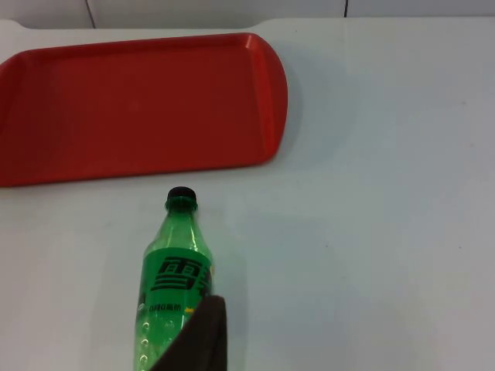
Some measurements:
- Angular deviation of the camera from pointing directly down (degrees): 41
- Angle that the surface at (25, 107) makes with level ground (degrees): 0
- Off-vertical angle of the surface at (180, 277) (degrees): 71
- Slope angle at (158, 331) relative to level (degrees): 22
